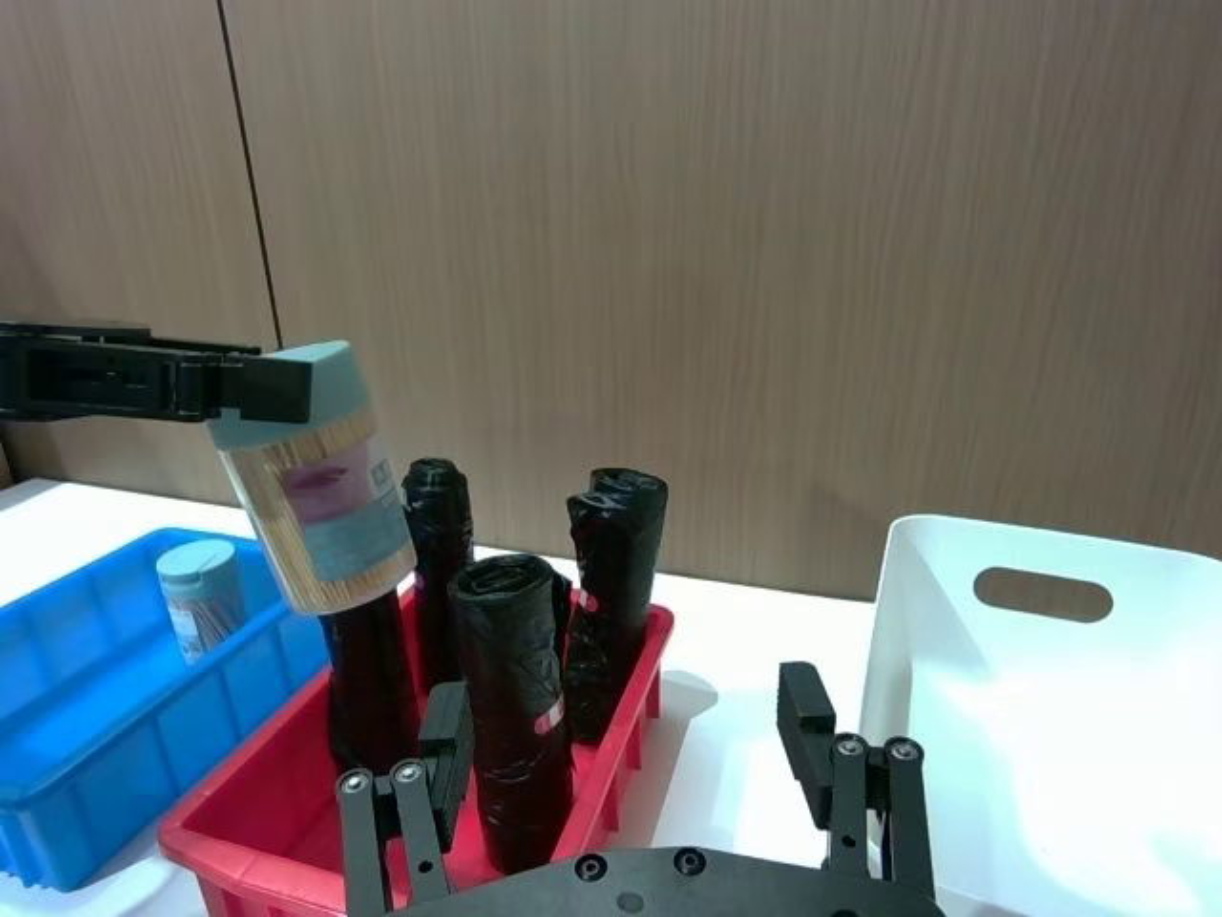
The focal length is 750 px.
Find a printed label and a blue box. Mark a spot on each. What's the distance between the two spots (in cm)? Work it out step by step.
Printed label: at (346, 505), depth ≈ 23.6 cm
Blue box: at (100, 782), depth ≈ 36.6 cm
Offset across the image ≈ 22.1 cm
Depth offset = 36.6 - 23.6 = 13.0 cm
Total distance = √(offset across the image² + depth offset²) = √(22.1² + 13.0²) = 25.6 cm
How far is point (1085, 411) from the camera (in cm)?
49.8
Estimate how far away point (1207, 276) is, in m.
0.449
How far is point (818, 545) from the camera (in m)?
0.597
